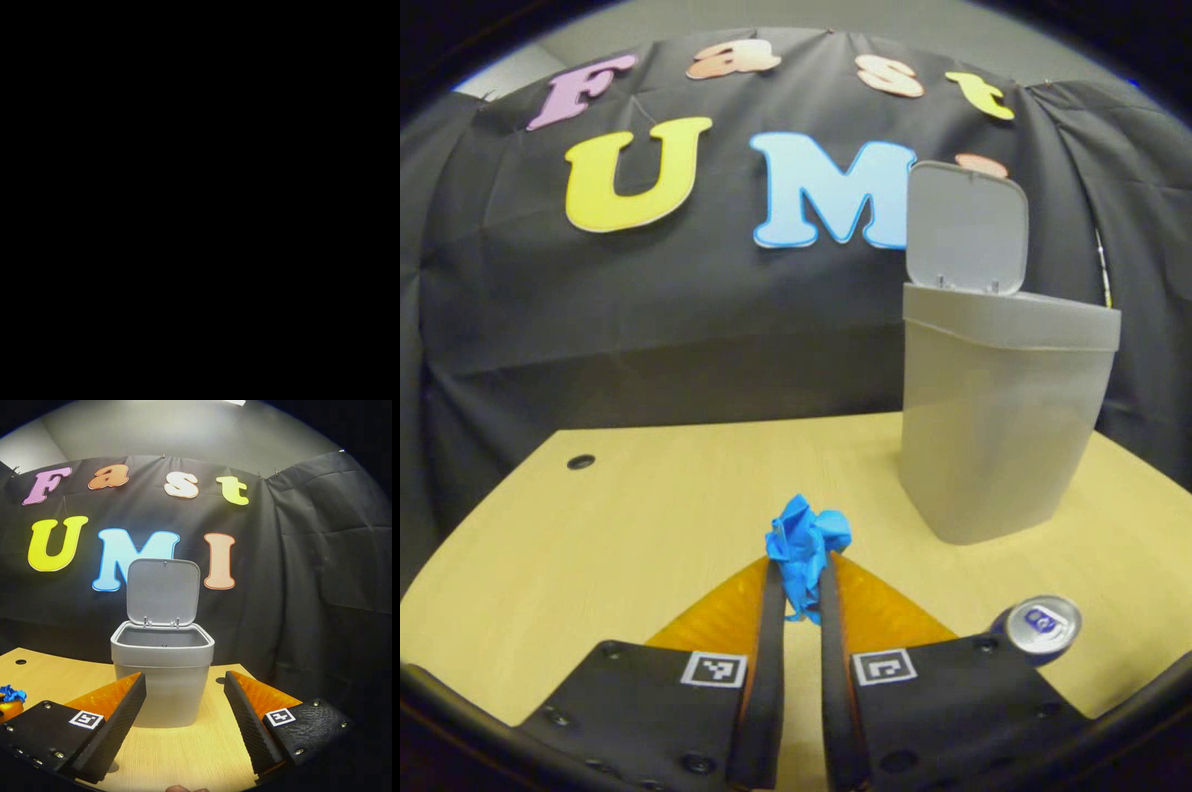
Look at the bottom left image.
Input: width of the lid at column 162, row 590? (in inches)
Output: 7.6
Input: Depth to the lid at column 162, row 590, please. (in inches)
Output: 17.7
